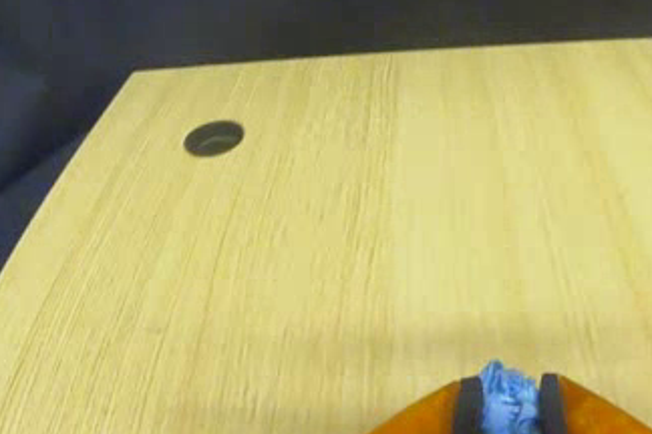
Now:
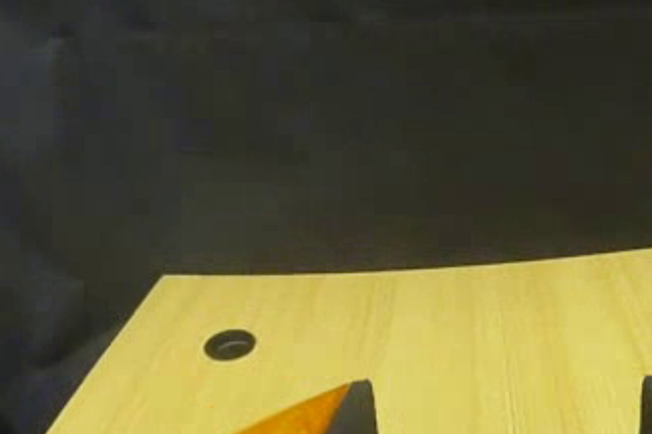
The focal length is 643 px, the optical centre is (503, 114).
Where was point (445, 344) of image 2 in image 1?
[463, 126]
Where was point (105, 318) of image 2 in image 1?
[67, 130]
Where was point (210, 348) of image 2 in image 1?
[191, 145]
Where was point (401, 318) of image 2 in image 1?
[409, 99]
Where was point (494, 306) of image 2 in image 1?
[511, 94]
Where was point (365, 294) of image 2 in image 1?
[366, 83]
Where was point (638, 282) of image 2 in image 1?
out of view
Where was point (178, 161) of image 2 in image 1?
out of view
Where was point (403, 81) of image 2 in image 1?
out of view
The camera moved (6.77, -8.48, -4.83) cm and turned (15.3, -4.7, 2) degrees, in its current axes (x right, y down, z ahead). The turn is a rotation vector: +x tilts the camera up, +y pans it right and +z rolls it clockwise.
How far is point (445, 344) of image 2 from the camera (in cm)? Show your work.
Same point in image 1: (463, 126)
Lens distortion: too large to triangulate
Depth by eye ≈ 57.3 cm
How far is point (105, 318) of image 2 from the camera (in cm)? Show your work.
Same point in image 1: (67, 130)
Lens distortion: too large to triangulate
Depth by eye ≈ 60.6 cm
